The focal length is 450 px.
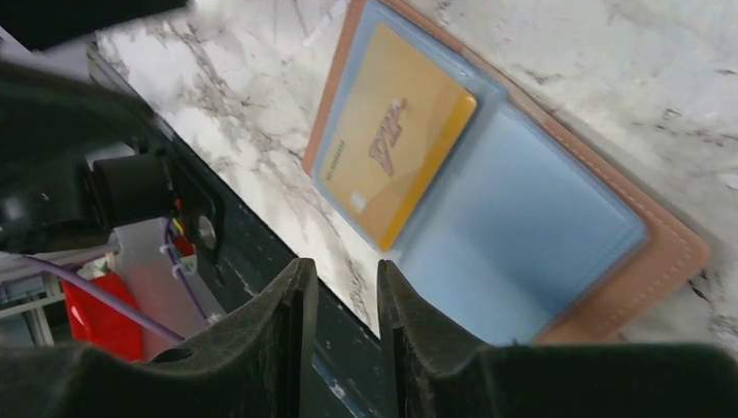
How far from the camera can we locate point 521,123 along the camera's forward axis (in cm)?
14.5

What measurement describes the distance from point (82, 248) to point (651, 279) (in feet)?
1.312

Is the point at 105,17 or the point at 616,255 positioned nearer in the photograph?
the point at 616,255

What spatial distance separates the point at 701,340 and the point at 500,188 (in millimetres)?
72

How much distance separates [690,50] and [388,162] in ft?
0.353

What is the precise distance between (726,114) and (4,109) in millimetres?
190

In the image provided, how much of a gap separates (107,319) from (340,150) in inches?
26.01

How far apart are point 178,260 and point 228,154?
0.657ft

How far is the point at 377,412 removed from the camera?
26.5 centimetres

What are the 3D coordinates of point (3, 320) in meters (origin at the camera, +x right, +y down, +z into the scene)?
(-1.864, 0.568, 2.216)

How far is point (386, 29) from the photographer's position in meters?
0.173

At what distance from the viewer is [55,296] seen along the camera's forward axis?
7.759 ft

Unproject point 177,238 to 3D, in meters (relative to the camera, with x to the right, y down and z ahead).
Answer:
(-0.201, 0.031, 0.464)

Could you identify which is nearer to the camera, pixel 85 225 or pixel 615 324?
pixel 615 324

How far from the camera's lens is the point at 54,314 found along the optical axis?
92.53 inches

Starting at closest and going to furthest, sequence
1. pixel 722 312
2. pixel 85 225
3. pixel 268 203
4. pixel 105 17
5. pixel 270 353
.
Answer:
pixel 270 353 → pixel 722 312 → pixel 105 17 → pixel 268 203 → pixel 85 225

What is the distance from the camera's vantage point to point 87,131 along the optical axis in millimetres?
128

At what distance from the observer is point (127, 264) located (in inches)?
27.60

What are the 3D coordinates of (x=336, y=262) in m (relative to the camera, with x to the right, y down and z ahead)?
(-0.019, 0.031, 0.260)

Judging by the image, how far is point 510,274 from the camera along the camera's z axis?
15.8 centimetres

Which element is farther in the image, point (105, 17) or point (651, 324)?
point (105, 17)

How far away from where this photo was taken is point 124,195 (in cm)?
38.0

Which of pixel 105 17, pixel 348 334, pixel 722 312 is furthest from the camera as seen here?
pixel 348 334
